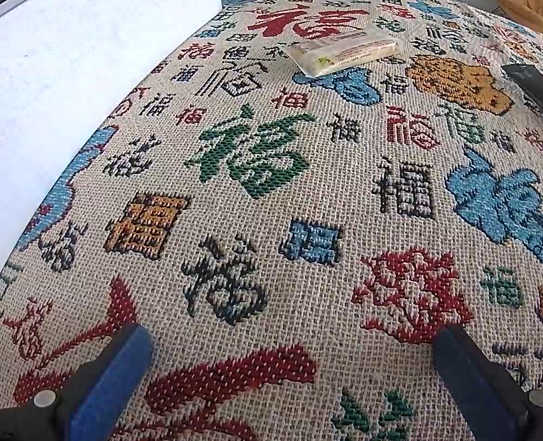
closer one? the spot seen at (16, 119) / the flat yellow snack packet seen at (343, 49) spot seen at (16, 119)
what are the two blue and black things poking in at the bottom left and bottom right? They look like the two fingers of the gripper.
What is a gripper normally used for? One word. Grasping
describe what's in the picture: A gripper's two fingers are over a beige woven fabric covered in colorful Chinese characters, with a small pale yellow packet lying near the top and a plain white surface at the left.
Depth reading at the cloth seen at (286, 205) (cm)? 14.4
